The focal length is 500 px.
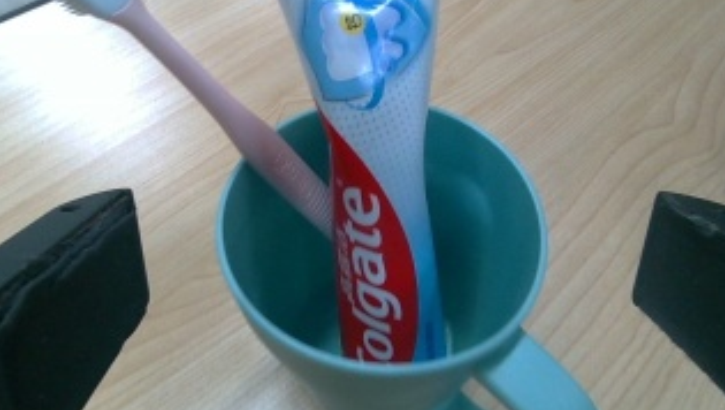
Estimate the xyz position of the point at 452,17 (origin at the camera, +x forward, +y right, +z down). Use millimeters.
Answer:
(353, 63, -132)

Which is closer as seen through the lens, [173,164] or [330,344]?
[330,344]

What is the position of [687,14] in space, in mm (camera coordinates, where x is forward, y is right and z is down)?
(360, 233, -136)

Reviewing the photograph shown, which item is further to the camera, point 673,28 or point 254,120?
point 673,28

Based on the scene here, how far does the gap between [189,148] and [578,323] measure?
218 millimetres

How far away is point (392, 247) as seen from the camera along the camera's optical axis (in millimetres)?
129

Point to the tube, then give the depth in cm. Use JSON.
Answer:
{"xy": [378, 224], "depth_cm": 12.5}

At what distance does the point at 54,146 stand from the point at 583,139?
301 millimetres

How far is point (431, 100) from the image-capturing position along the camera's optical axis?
0.998 feet

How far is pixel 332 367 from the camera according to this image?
0.11 m

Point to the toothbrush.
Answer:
(219, 88)

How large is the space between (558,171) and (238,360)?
0.624ft

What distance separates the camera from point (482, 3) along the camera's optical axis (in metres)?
0.36

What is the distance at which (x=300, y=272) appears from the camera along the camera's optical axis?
0.19 metres

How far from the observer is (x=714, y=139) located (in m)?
0.29

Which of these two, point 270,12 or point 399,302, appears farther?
point 270,12

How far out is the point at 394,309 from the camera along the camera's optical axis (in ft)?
0.45

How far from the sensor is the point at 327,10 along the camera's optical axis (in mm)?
109

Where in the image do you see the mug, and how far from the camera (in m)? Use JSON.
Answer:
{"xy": [378, 399], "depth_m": 0.131}

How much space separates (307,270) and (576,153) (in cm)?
17.4
